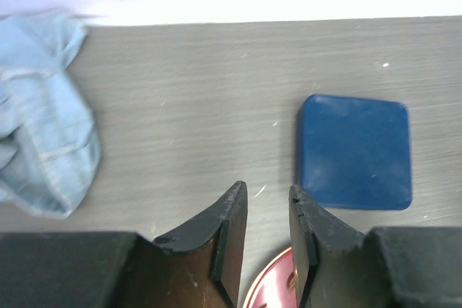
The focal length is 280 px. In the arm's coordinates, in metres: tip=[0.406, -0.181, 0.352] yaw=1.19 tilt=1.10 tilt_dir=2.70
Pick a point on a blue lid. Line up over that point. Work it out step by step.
Blue lid: pixel (353, 176)
Where the gripper would land: (244, 209)
Gap right in the picture ~ 0.171 m
Gap up in the picture ~ 0.051 m
Picture right, in the arm's axes = (cos(yaw), sin(yaw)) = (cos(1.19), sin(1.19)) = (0.372, 0.928)
Picture up, in the arm's axes = (-sin(yaw), cos(yaw)) = (-0.928, 0.372)
Move = gap right * picture right + gap up * picture up = 0.171 * (0.372, 0.928) + 0.051 * (-0.928, 0.372) = (0.016, 0.178) m
Target = tip + move = (0.406, -0.181) + (0.016, 0.178) = (0.422, -0.003) m
Length of the move = sqrt(0.016**2 + 0.178**2) = 0.179 m
Lined up to begin with (within 0.02 m)? 0.179 >= 0.02, so no
